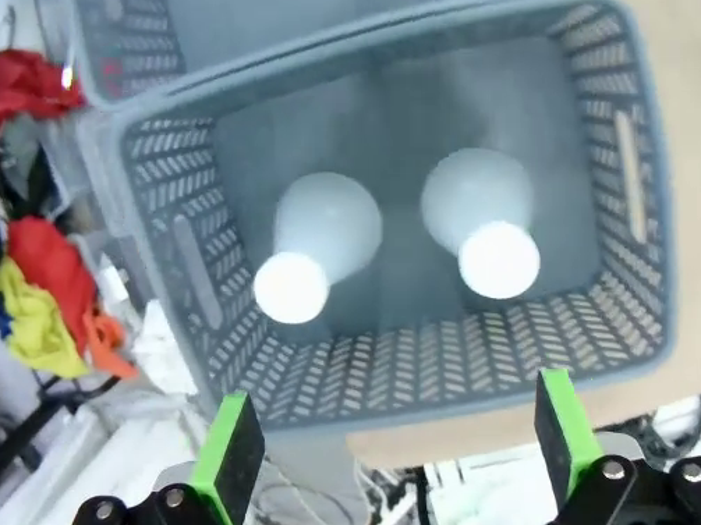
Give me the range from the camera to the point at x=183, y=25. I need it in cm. Approx. 35.9 cm.
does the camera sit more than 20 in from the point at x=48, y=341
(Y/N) Y.
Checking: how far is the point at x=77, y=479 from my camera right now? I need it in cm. Approx. 135.5 cm.
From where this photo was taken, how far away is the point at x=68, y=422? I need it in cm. Approx. 163.9 cm.
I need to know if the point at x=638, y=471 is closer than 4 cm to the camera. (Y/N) N.
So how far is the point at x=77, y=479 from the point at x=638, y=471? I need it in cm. Approx. 170.4 cm.
